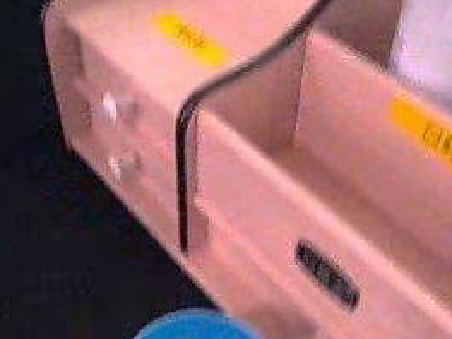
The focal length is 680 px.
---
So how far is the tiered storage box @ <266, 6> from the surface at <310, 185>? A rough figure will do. around 10 cm
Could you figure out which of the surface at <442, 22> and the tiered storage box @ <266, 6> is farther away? the tiered storage box @ <266, 6>
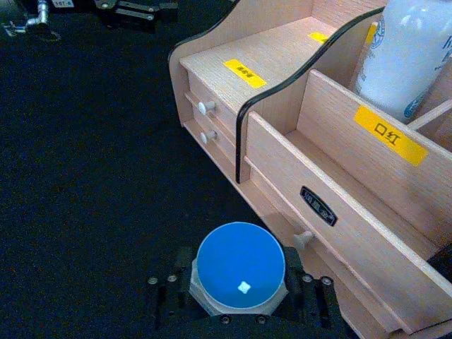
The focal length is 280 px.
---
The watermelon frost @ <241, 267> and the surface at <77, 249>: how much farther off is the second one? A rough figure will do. around 8 cm
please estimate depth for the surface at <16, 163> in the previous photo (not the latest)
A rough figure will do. around 37 cm
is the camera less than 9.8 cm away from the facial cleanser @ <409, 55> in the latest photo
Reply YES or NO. NO
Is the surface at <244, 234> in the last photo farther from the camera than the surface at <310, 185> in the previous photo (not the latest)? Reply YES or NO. NO
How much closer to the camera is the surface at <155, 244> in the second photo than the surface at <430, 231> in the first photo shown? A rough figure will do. 4 cm
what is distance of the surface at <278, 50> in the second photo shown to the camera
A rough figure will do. around 27 cm
